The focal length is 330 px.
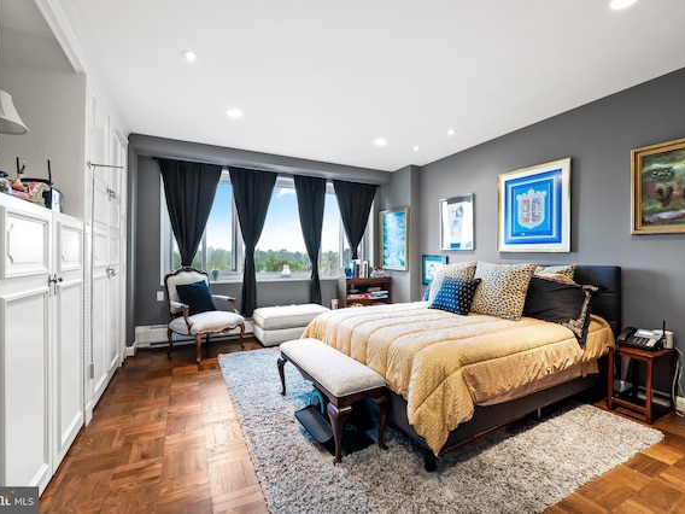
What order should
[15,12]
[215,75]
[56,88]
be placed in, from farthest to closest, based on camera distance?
1. [215,75]
2. [56,88]
3. [15,12]

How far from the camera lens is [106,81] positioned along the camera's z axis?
2618 mm

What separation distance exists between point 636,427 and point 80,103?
4.36 metres

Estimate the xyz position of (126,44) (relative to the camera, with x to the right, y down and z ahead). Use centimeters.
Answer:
(-145, -142, 217)

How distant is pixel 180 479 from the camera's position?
68.1 inches

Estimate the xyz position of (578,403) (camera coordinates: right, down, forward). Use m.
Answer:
(1.91, 1.19, 2.64)

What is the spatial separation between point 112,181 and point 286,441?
9.21 ft

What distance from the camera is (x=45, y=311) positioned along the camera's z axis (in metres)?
1.62

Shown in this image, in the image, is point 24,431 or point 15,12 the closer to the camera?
point 24,431

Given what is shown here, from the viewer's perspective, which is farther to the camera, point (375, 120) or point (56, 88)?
point (375, 120)

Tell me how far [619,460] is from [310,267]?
13.4 feet

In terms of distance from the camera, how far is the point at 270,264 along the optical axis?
5.00 metres

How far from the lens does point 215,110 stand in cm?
313

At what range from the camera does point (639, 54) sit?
2265 mm

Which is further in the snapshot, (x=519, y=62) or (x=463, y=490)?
(x=519, y=62)

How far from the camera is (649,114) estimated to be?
8.58ft

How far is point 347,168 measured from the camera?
16.4 feet

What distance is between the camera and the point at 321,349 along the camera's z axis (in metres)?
2.46

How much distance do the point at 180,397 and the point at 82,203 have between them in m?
1.68

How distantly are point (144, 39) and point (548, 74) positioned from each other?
2894 millimetres

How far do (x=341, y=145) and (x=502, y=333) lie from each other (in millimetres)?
2910

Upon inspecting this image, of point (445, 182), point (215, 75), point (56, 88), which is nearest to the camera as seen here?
point (56, 88)

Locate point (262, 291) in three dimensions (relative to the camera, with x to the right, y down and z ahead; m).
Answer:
(-1.20, 0.51, 4.86)
